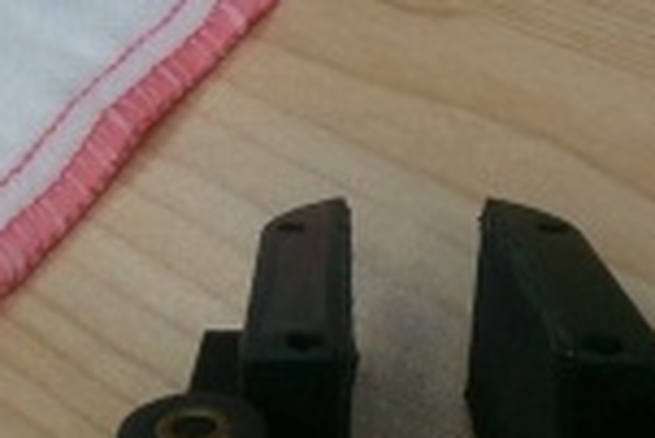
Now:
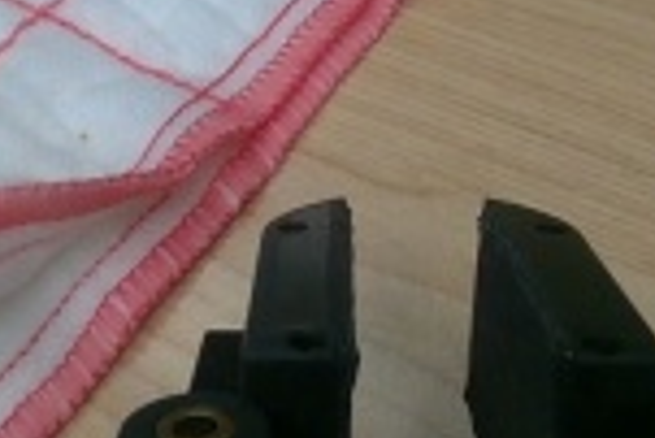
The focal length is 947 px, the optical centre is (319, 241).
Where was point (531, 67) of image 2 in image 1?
out of view
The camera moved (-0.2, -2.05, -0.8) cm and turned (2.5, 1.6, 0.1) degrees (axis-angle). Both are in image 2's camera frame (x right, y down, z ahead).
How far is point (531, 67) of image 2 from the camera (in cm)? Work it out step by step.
Match in image 1: out of view, so can't triangulate
Estimated depth ≈ 16.6 cm
